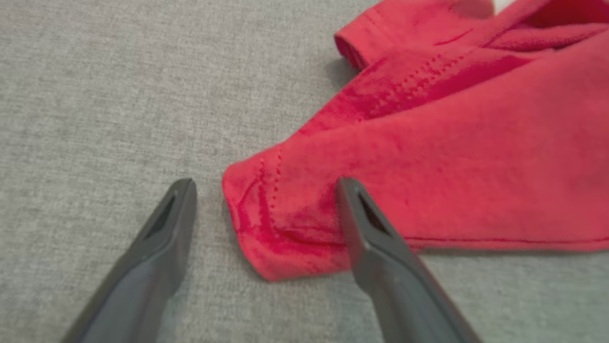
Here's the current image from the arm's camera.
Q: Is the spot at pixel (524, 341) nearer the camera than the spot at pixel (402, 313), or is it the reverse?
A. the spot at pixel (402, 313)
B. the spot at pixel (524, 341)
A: A. the spot at pixel (402, 313)
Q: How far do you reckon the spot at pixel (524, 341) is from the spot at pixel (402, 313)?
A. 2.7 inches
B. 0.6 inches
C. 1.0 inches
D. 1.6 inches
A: A. 2.7 inches
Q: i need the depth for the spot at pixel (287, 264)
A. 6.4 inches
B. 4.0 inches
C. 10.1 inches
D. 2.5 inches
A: B. 4.0 inches
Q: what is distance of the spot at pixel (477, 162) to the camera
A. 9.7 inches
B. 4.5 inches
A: B. 4.5 inches
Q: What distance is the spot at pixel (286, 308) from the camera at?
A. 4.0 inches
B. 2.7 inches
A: A. 4.0 inches
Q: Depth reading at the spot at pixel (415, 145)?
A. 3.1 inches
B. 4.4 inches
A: B. 4.4 inches
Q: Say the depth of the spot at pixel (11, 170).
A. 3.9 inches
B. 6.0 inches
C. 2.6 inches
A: A. 3.9 inches
